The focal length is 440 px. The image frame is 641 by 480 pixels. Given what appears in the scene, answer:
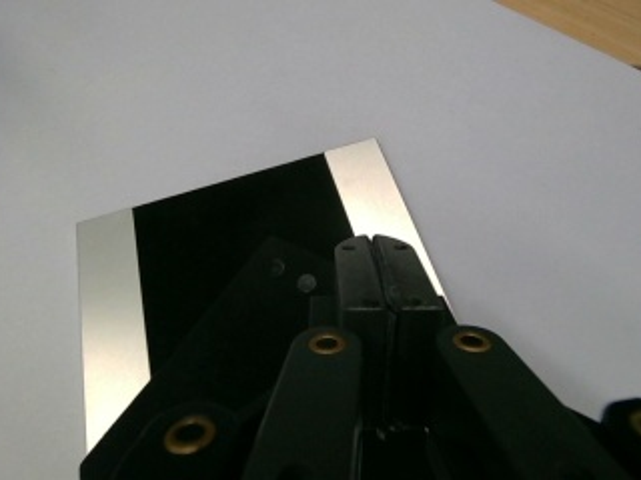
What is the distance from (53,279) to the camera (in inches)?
8.56

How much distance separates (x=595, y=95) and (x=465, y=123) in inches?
3.08

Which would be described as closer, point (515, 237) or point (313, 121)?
point (515, 237)

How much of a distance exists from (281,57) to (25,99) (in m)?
0.161

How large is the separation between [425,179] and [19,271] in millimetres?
211

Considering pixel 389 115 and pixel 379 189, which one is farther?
pixel 389 115

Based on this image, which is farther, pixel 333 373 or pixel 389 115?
pixel 389 115

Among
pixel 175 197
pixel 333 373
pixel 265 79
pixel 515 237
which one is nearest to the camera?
pixel 333 373

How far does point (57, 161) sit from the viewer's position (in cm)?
25.0

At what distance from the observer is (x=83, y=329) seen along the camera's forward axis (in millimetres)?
202

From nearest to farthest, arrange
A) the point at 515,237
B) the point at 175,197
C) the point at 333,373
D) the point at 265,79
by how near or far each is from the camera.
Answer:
the point at 333,373 < the point at 515,237 < the point at 175,197 < the point at 265,79

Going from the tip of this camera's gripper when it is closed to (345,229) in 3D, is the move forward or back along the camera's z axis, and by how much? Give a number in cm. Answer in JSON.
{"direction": "forward", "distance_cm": 10.1}

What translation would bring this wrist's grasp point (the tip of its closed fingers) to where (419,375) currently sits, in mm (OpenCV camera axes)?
(5, 18, -35)

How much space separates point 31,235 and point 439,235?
0.686 ft

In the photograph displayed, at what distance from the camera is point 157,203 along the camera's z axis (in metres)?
0.229

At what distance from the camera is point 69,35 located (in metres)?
0.296

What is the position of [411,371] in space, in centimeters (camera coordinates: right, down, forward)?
(1.6, 2.3, 7.7)

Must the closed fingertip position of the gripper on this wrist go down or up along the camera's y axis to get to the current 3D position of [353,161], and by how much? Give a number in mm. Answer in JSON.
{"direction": "up", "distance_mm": 49}

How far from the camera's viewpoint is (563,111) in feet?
0.782

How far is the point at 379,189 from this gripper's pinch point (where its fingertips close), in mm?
117

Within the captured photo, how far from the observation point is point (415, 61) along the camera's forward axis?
26.2 cm

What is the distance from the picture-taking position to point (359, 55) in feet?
0.879

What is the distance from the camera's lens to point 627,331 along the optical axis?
0.604 ft

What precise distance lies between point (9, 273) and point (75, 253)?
0.033 meters

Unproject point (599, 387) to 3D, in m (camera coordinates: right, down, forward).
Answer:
(0.116, 0.061, 0.175)

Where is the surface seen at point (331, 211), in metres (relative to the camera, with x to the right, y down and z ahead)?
(0.006, -0.015, 0.218)

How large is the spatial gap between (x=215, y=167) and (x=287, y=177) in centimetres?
4.1
